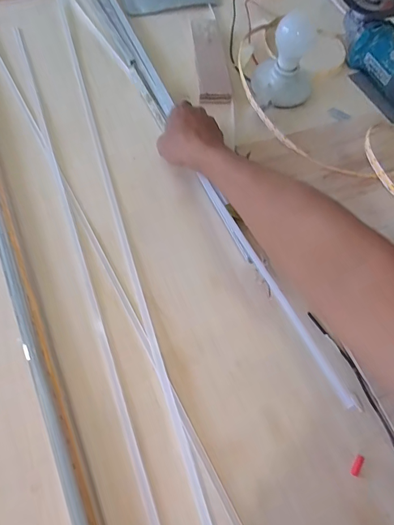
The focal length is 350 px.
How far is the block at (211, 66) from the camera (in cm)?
59.2
